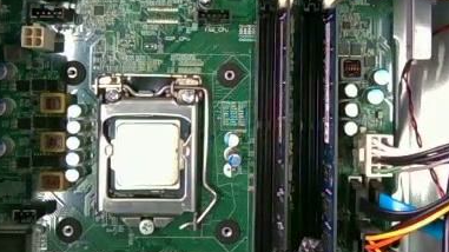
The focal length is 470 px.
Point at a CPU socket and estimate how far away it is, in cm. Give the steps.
Location: (152, 136)
Opposite edges: (151, 75), (152, 218)
Span in pixels = √((152 - 151)² + (218 - 75)²) = 143 px
Real span ≈ 6.7 cm
Depth = focal length · real span / span in pixels = 470 · 6.7 / 143 = 22.0 cm
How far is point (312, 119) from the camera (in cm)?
22.1
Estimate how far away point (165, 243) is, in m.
0.222
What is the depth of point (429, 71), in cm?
24.7
